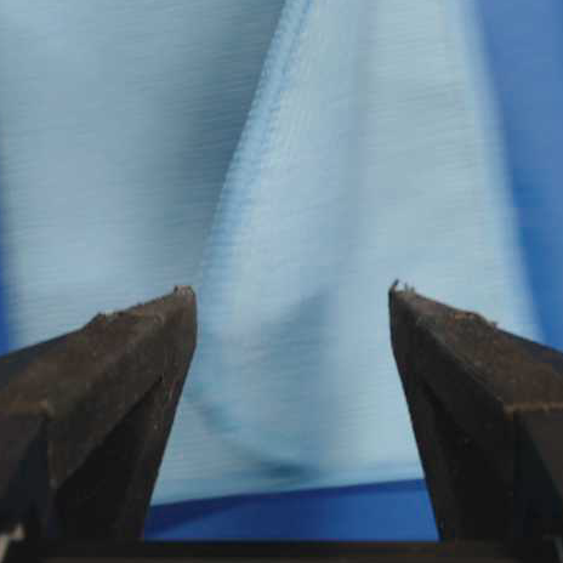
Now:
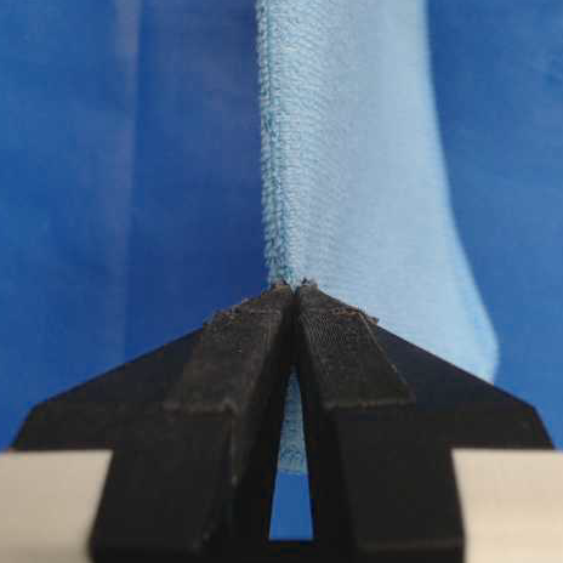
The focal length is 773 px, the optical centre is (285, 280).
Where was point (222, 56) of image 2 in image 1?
out of view
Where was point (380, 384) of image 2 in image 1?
on the gripper
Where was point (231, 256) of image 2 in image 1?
out of view
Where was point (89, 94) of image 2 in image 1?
out of view
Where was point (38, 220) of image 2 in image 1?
out of view
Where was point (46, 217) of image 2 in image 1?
out of view
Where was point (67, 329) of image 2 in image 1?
out of view
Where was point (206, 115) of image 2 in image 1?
out of view
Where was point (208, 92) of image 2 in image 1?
out of view
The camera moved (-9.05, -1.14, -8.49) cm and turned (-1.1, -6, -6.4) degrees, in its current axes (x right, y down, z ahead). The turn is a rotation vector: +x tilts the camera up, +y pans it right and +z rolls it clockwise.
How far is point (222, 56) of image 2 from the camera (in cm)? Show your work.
Same point in image 1: out of view, so can't triangulate
Depth ~ 33.0 cm
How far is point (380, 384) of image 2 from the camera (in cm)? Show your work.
Same point in image 1: it moves with the camera, so can't triangulate
Depth ~ 9.0 cm
